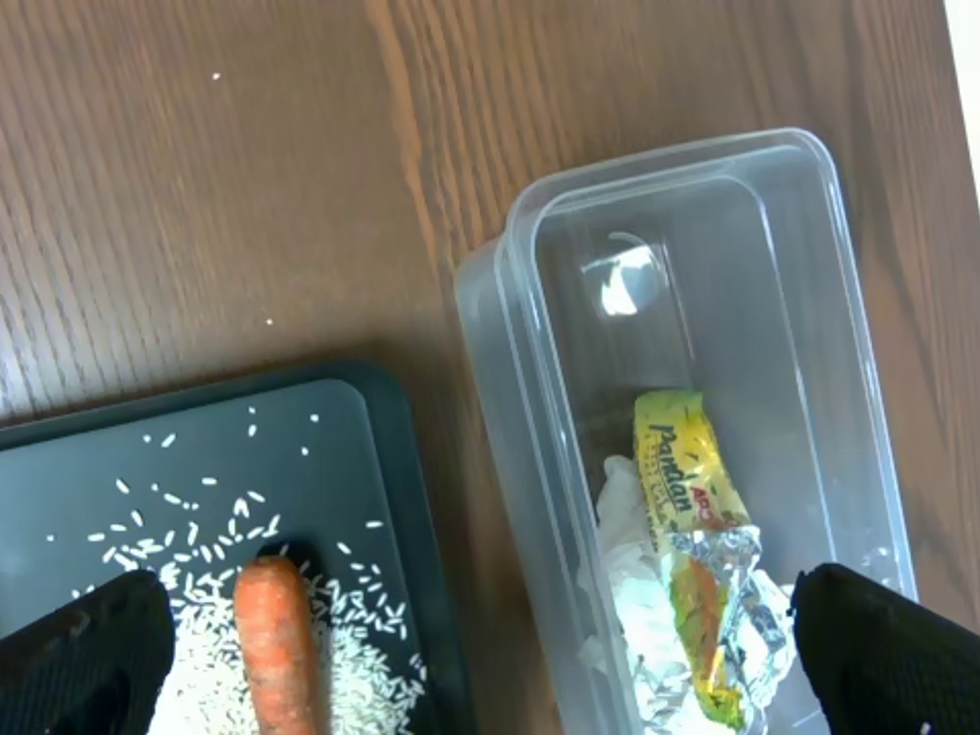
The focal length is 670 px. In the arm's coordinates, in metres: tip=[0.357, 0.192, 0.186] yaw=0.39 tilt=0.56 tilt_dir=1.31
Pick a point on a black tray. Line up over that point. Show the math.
Black tray: pixel (25, 511)
Going straight down, the gripper lands at: (308, 441)
Offset right in the picture ≈ -0.103 m
Offset up in the picture ≈ -0.024 m
Picture right, in the arm's axes = (cos(yaw), sin(yaw)) = (cos(0.39), sin(0.39)) = (0.925, 0.380)
Picture up, in the arm's axes = (-sin(yaw), cos(yaw)) = (-0.380, 0.925)
Move = offset right × picture right + offset up × picture up = -0.103 × (0.925, 0.380) + (-0.024) × (-0.380, 0.925) = (-0.086, -0.061) m
Target = tip + move = (0.357, 0.192) + (-0.086, -0.061) = (0.271, 0.131) m
Length of the move = √((-0.086)² + (-0.061)²) = 0.105 m
Lined up to begin with (within 0.02 m)? 0.105 ≥ 0.02, so no
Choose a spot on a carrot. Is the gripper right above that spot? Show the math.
Carrot: pixel (274, 644)
Going straight down, the gripper lands at: (308, 441)
Offset right in the picture ≈ -0.015 m
Offset up in the picture ≈ -0.074 m
Picture right, in the arm's axes = (cos(yaw), sin(yaw)) = (cos(0.39), sin(0.39)) = (0.925, 0.380)
Picture up, in the arm's axes = (-sin(yaw), cos(yaw)) = (-0.380, 0.925)
Move = offset right × picture right + offset up × picture up = -0.015 × (0.925, 0.380) + (-0.074) × (-0.380, 0.925) = (0.014, -0.074) m
Target = tip + move = (0.357, 0.192) + (0.014, -0.074) = (0.371, 0.118) m
Length of the move = √(0.014² + (-0.074)²) = 0.075 m
Lined up (within 0.02 m)? 0.075 ≥ 0.02, so no
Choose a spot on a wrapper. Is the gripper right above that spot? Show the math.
Wrapper: pixel (699, 531)
Going straight down, the gripper lands at: (308, 441)
Offset right in the picture ≈ 0.164 m
Offset up in the picture ≈ -0.040 m
Picture right, in the arm's axes = (cos(yaw), sin(yaw)) = (cos(0.39), sin(0.39)) = (0.925, 0.380)
Picture up, in the arm's axes = (-sin(yaw), cos(yaw)) = (-0.380, 0.925)
Move = offset right × picture right + offset up × picture up = 0.164 × (0.925, 0.380) + (-0.040) × (-0.380, 0.925) = (0.167, 0.025) m
Target = tip + move = (0.357, 0.192) + (0.167, 0.025) = (0.524, 0.217) m
Length of the move = √(0.167² + 0.025²) = 0.169 m
Lined up (within 0.02 m)? 0.169 ≥ 0.02, so no
